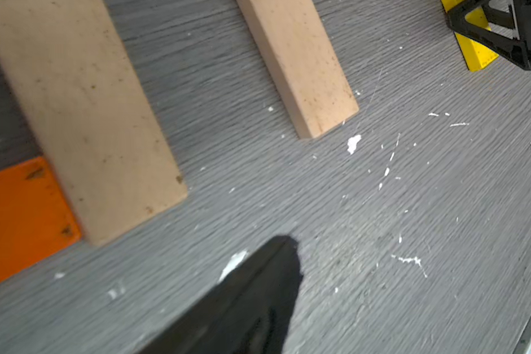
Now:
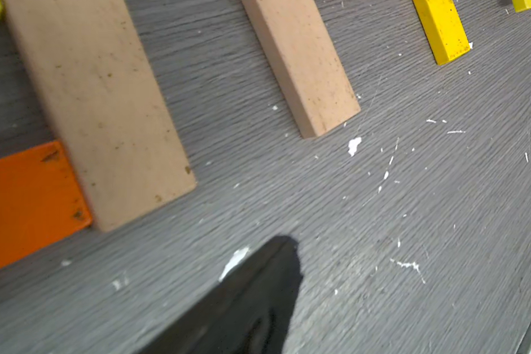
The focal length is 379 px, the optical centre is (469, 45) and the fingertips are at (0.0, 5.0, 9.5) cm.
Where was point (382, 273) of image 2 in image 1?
[383, 269]
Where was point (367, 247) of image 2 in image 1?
[367, 244]
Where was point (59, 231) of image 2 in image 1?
[49, 247]
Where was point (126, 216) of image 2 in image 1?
[117, 229]
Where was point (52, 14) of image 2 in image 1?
[29, 26]
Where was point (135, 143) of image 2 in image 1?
[122, 155]
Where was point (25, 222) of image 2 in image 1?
[14, 240]
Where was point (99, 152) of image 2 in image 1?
[85, 166]
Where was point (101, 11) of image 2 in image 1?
[81, 19]
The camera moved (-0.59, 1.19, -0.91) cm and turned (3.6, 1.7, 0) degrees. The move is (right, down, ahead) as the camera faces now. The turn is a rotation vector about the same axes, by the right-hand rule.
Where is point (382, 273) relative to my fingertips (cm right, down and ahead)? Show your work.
Match in image 1: (383, 269)
Lens distortion: small
With the camera's turn undone = (383, 269) rotated by (-3.6, -1.7, 0) degrees = (367, 304)
Disparity in y = 304 - 273 = 31 px
Pixels from centre = 304 - 45 = 259 px
Depth = (focal length · move down - pixels from centre · move ahead) / disparity = (379 · 1.19 - 259 · (-0.91)) / 31 = (451.01 - (-235.69)) / 31 = 686.7 / 31 = 22.2 cm
Right of the camera ≈ -5.2 cm
Down from the camera ≈ 12.6 cm
Offset = (right, down, depth) - fingertips = (-5.2, 12.6, 22.2) - (0.0, 5.0, 9.5) = (-5.2, 7.6, 12.7) cm
Between the fingers? no
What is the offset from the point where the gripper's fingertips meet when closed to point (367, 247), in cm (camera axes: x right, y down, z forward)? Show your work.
Match in image 1: (367, 244)
Lens distortion: small
With the camera's turn undone = (367, 244) rotated by (-3.6, -1.7, 0) degrees = (351, 277)
Disparity in y = 277 - 247 = 30 px
Pixels from centre = 277 - 45 = 232 px
Depth = (focal length · move down - pixels from centre · move ahead) / disparity = (379 · 1.19 - 232 · (-0.91)) / 30 = (451.01 - (-211.12)) / 30 = 662.13 / 30 = 22.1 cm
Right of the camera ≈ -6.0 cm
Down from the camera ≈ 11.1 cm
Offset = (right, down, depth) - fingertips = (-6.0, 11.1, 22.1) - (0.0, 5.0, 9.5) = (-6.0, 6.1, 12.6) cm
Between the fingers? no
